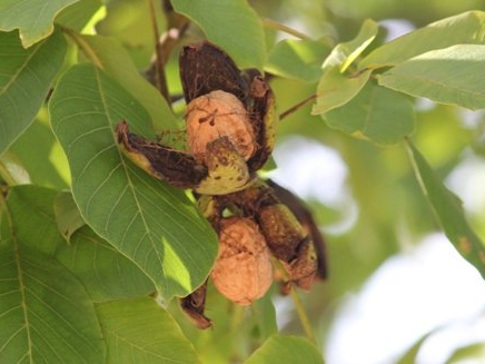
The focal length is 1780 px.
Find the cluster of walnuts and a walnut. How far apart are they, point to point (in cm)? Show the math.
Cluster of walnuts: pixel (234, 182), depth ≈ 73.9 cm
Walnut: pixel (241, 262), depth ≈ 77.6 cm
Gap in the image plane ≈ 3.5 cm
Depth gap = 77.6 − 73.9 = 3.7 cm
Total distance = √(gap in the image plane² + depth gap²) = √(3.5² + 3.7²) = 5.1 cm
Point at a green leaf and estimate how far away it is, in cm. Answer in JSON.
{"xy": [127, 186], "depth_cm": 73.2}
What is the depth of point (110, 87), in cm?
77.3
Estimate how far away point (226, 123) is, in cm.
74.3
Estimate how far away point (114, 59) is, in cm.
79.6
